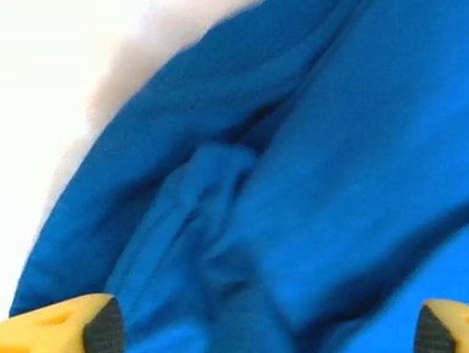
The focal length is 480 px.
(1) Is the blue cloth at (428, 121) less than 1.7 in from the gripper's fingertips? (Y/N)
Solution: N
